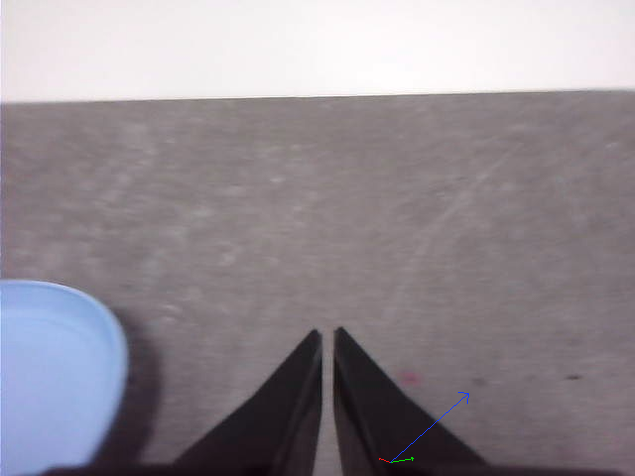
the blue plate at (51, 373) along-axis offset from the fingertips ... 10.8 cm.
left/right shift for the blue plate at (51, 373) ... Left by 15.8 cm.
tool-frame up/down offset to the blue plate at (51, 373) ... Down by 9.4 cm.
